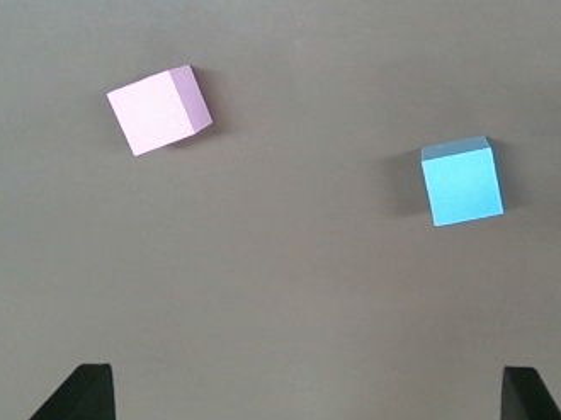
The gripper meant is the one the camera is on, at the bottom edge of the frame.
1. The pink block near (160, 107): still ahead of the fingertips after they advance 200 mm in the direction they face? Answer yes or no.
Yes.
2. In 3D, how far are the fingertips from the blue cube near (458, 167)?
Approx. 415 mm.
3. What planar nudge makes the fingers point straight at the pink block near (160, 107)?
Left 154 mm and up 69 mm.
